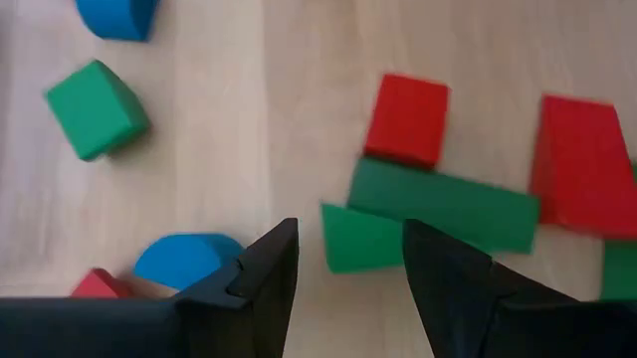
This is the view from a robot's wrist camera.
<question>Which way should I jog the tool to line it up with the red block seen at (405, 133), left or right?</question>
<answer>right</answer>
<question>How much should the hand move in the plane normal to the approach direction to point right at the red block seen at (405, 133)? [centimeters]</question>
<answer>right by 2.2, up by 3.0</answer>
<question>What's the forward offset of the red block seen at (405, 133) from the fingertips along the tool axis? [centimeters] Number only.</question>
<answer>2.7</answer>
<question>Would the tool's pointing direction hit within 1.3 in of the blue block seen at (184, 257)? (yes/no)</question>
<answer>No.</answer>
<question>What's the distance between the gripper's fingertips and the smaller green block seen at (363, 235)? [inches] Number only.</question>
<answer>0.3</answer>
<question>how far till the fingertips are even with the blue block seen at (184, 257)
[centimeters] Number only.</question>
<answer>0.6</answer>
